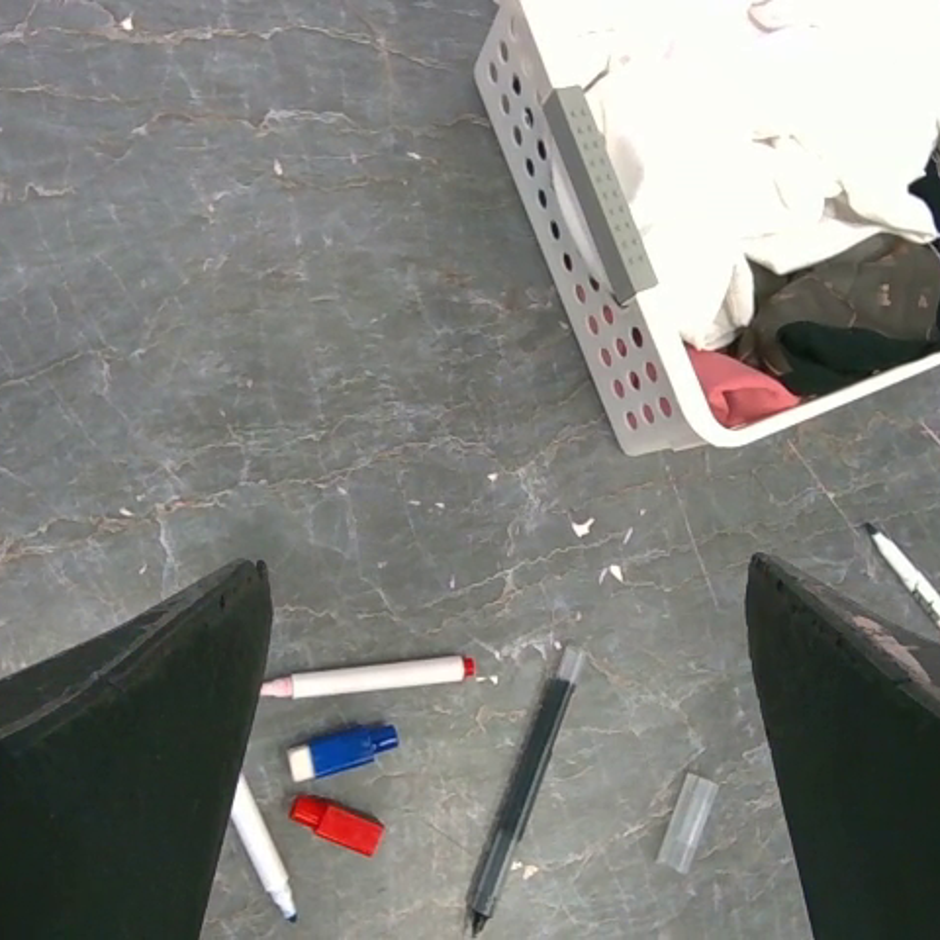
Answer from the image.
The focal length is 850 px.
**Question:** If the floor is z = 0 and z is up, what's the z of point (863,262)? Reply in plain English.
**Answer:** It's 8.4 centimetres up.

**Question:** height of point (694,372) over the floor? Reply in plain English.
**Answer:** It's 8.4 centimetres up.

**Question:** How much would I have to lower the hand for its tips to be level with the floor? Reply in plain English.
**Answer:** The tips are 19.8 centimetres up.

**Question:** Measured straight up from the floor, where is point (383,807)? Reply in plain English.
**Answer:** It's 0.0 centimetres up.

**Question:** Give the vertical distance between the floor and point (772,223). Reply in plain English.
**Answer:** It's 8.5 centimetres up.

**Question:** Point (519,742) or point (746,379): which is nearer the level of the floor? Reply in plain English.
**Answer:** It's point (519,742).

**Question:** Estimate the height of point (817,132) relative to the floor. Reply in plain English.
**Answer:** It's 9.7 centimetres up.

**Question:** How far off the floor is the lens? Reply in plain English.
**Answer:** It's 33.9 centimetres up.

